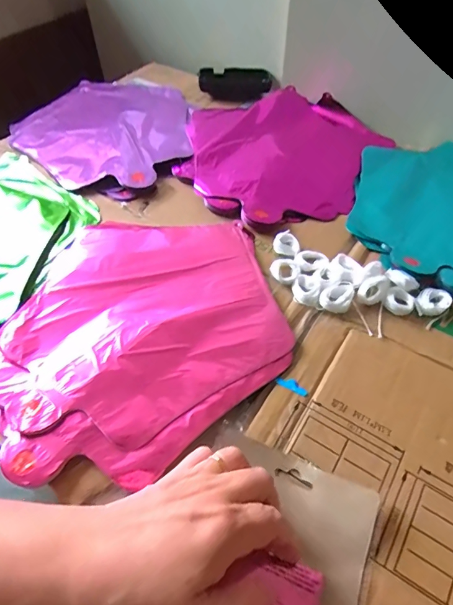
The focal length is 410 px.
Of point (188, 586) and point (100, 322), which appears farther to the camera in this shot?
point (100, 322)

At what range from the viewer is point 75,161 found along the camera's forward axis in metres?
0.515

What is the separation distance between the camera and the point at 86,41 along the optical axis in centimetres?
113.5

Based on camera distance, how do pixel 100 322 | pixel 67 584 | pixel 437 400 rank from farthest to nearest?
pixel 100 322
pixel 437 400
pixel 67 584

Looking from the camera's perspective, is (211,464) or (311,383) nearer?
(211,464)

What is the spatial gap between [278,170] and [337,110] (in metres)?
0.200

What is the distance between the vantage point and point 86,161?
1.688 feet

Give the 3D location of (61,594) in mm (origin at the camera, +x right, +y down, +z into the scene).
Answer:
(-75, 132, 186)

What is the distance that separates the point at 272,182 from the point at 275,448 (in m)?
0.315

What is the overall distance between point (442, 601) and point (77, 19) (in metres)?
1.310

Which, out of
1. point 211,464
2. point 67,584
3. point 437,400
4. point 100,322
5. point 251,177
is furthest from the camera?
point 251,177

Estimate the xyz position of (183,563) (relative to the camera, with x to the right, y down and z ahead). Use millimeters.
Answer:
(-20, 125, 197)

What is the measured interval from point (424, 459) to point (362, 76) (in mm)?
517

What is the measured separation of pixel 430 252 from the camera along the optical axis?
0.412 m

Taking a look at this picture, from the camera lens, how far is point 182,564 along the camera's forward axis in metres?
0.196

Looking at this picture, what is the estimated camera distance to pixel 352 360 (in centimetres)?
34.6

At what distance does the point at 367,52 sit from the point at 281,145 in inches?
6.95

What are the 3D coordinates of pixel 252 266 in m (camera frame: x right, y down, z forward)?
(0.026, -0.035, 0.398)

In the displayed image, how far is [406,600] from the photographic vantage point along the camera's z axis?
24.8cm

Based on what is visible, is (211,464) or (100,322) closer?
(211,464)

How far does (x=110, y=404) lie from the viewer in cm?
30.9

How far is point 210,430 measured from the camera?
0.307 meters

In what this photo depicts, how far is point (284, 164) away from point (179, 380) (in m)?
0.324
